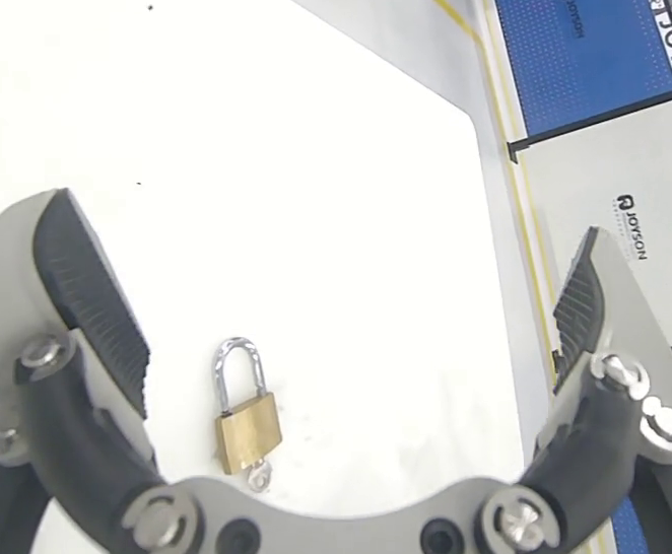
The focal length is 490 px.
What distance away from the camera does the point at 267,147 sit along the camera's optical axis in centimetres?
37.4

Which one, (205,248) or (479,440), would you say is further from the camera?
(479,440)

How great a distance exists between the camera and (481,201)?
737mm

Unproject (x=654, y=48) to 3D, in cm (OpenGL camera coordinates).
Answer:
(192.3, 136.3, -265.9)

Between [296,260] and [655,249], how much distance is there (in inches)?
119.59

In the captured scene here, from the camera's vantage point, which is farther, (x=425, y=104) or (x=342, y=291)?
(x=425, y=104)

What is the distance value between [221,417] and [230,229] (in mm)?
121

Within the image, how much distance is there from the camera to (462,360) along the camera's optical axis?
60.2 cm

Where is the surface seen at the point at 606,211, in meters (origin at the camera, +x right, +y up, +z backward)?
(1.675, 0.397, -2.905)

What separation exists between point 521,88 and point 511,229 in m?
1.051

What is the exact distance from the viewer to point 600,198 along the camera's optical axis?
2.921 m

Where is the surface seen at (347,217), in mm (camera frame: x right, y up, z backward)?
(11, 55, -448)

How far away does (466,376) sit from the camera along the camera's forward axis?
1.987 ft

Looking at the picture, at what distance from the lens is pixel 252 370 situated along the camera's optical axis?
1.111 feet

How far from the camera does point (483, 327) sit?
67.0 cm

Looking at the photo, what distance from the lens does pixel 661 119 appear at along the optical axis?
2.668m

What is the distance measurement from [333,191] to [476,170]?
382 mm

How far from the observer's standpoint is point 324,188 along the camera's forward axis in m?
0.426

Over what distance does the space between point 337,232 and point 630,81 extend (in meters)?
3.163

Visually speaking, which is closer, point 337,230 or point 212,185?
point 212,185

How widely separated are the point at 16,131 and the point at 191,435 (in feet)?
0.627

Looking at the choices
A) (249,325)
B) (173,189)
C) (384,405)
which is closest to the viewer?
(173,189)

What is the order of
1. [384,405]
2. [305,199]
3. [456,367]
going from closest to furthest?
[305,199] → [384,405] → [456,367]
